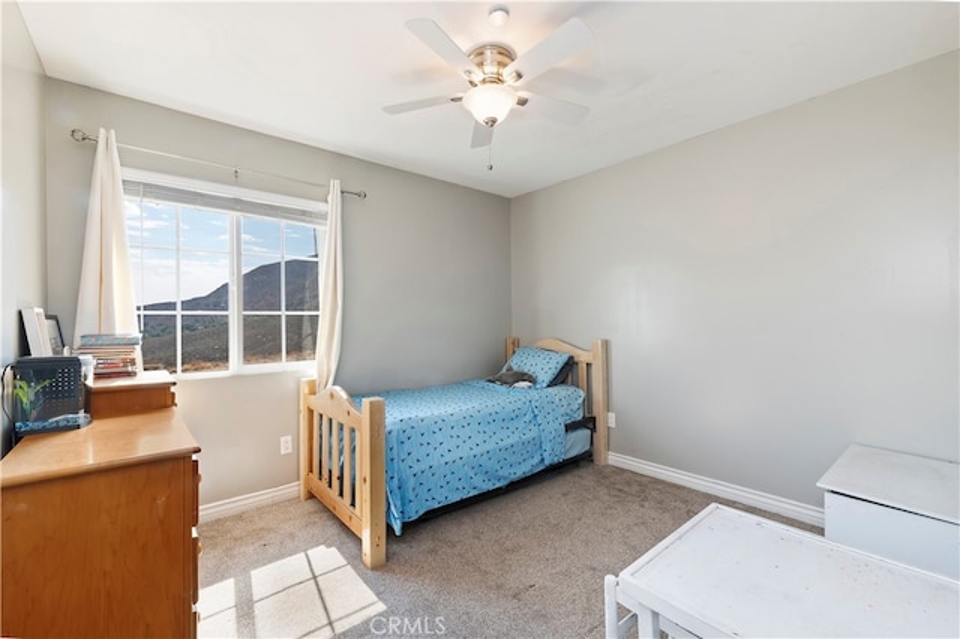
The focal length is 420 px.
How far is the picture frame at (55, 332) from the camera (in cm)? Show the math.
Edge pixels: (50, 314), (60, 355)
Real span ≈ 19.2 cm
Span in the image = sqrt((60 - 50)^2 + (355 - 314)^2) = 42 px
Distance from the camera = focal length * real span / span in the image = 420 * 19.2 / 42 = 192.0 cm
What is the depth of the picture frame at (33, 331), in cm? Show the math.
Edge pixels: (30, 307), (42, 356)
Real span ≈ 19.7 cm
Span in the image = sqrt((42 - 30)^2 + (356 - 307)^2) = 50 px
Distance from the camera = focal length * real span / span in the image = 420 * 19.7 / 50 = 165.5 cm
